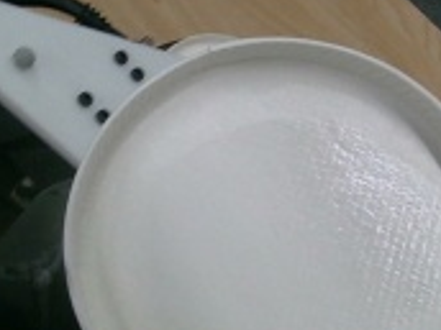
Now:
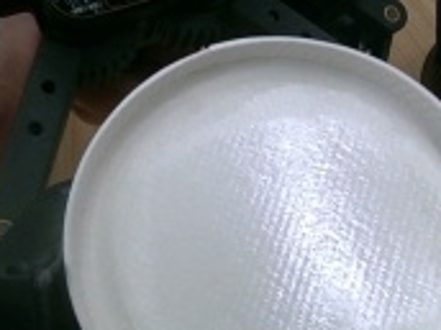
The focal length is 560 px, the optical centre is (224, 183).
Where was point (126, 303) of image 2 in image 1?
moved
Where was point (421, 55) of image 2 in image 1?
hidden
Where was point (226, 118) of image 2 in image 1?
moved
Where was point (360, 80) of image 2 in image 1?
moved
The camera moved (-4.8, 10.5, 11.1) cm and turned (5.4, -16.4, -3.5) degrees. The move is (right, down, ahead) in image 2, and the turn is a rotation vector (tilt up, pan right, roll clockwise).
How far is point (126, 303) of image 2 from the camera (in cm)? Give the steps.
In image 1: it moved, so can't triangulate
Depth ≈ 7.3 cm
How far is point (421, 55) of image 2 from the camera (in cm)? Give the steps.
In image 1: hidden, so can't triangulate
Depth ≈ 29.6 cm
